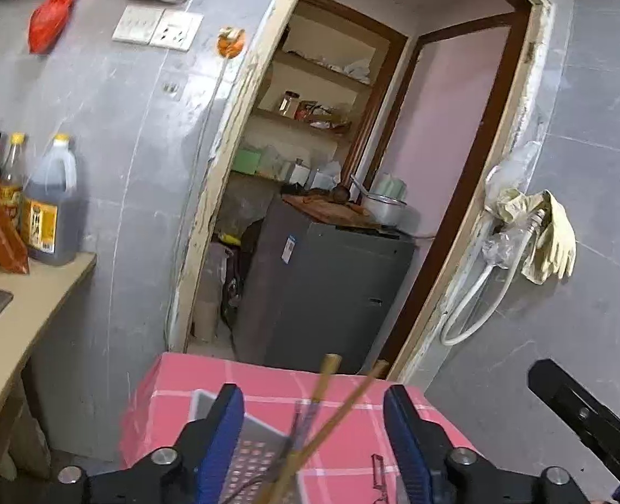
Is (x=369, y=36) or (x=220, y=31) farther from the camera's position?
(x=369, y=36)

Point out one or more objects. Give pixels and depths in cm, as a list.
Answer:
- checked tablecloth (347, 477): 33.4 cm
- peeler (382, 493): 32.1 cm

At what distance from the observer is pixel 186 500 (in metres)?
0.059

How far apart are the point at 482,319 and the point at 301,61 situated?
1738 mm

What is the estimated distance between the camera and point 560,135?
771mm

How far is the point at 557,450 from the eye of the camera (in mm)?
546

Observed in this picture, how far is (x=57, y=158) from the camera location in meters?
0.490

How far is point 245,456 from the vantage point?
0.674 feet

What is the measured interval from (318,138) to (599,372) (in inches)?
75.99

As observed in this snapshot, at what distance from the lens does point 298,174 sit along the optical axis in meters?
1.960

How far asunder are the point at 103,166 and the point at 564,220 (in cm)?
108.6

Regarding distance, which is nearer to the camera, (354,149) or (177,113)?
(177,113)

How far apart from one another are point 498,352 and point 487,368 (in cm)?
6.0

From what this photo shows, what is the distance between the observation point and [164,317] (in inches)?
28.95

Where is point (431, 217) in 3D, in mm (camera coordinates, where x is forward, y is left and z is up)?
(1347, -505, 158)

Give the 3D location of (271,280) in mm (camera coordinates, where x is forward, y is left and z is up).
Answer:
(1365, 157, -115)

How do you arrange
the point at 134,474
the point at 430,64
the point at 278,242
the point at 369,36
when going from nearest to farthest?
the point at 134,474, the point at 278,242, the point at 430,64, the point at 369,36

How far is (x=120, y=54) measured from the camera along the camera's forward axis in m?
0.516
